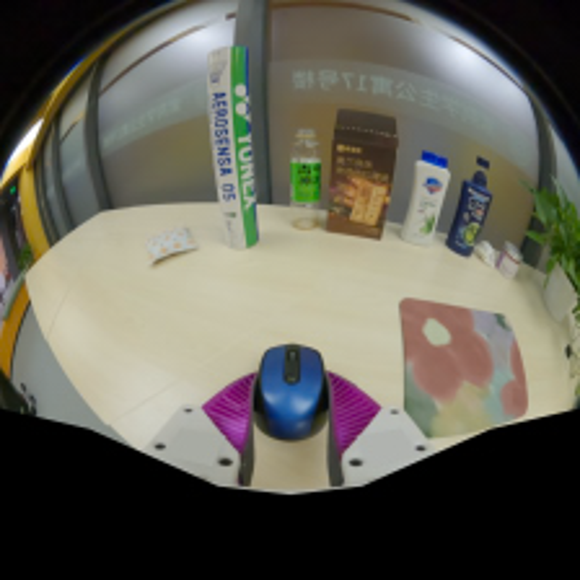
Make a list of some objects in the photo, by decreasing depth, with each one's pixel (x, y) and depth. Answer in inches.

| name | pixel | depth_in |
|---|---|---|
| clear plastic bottle | [306, 156] | 14.4 |
| dark blue bottle | [472, 213] | 13.3 |
| white bottle | [431, 174] | 12.6 |
| brown box | [363, 143] | 12.5 |
| shuttlecock tube | [231, 151] | 11.4 |

